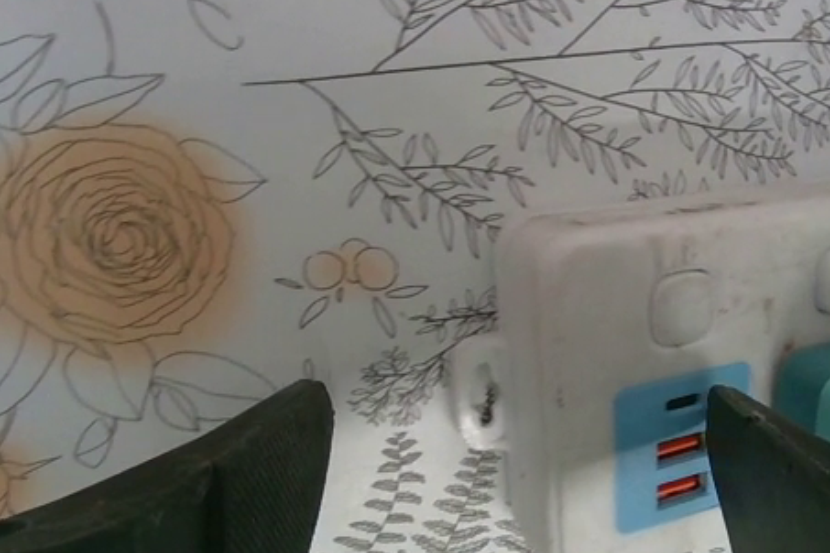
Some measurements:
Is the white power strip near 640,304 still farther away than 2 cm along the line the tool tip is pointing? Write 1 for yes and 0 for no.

0

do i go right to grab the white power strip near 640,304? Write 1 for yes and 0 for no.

1

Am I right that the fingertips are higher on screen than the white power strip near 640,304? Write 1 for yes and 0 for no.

0

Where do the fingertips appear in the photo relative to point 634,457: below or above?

above

